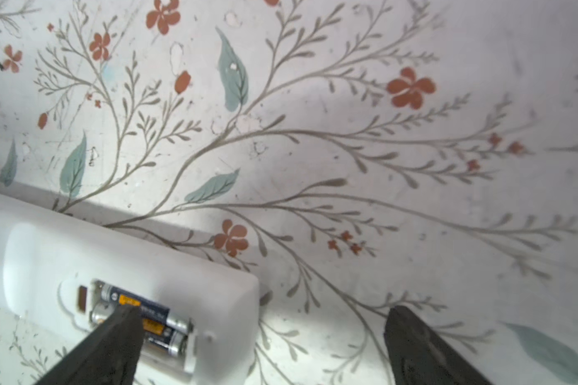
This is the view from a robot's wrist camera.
**On the horizontal interval spanning the centers of the batteries at <156, 313> and the remote control at <42, 253>, which end, right or left, is the batteries at <156, 313> at?**
right

**Of the remote control at <42, 253> or the batteries at <156, 313>, which one would someone be wrong to call the one on the right in this photo?**
the remote control

